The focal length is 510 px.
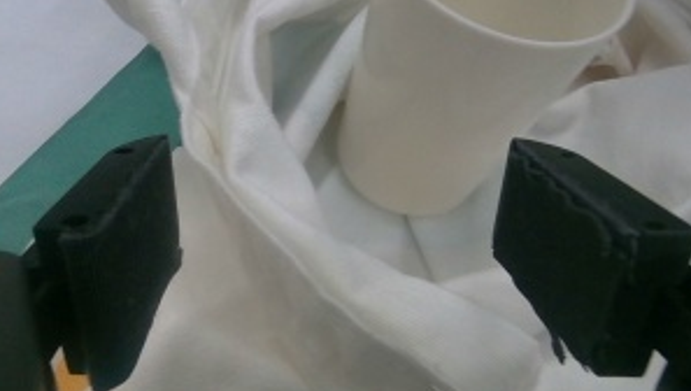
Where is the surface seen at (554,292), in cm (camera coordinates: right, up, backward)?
(3.9, -1.8, -9.7)

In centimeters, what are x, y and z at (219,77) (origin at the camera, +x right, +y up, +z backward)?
(-3.5, 3.3, -14.1)

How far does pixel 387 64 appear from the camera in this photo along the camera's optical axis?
0.525 ft

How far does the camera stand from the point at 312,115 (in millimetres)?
191

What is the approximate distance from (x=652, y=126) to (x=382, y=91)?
0.443 feet

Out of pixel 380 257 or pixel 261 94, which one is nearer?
pixel 261 94

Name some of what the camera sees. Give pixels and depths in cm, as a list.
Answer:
- paper cup (487, 68): 14.0 cm

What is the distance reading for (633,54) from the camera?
0.28m

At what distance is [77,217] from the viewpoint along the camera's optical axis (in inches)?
3.00

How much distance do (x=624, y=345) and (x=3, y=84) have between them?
0.25m

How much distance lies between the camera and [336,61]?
0.20 meters

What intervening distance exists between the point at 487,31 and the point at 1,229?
6.44 inches

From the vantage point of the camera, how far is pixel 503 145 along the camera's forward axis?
7.10 inches

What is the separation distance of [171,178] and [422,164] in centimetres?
10.4

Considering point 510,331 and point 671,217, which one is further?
point 510,331

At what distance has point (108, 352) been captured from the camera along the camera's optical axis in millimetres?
78

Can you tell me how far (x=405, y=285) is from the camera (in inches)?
5.01
